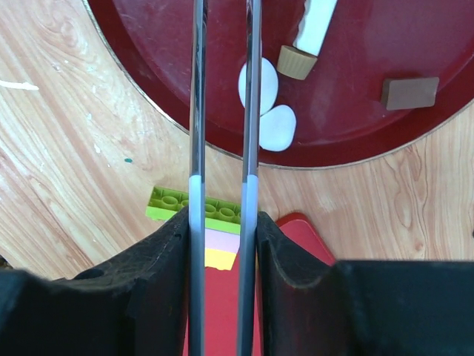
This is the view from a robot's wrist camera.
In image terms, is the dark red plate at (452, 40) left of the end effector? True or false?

False

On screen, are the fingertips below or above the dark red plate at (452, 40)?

Below

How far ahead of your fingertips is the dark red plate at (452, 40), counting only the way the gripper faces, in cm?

14.2

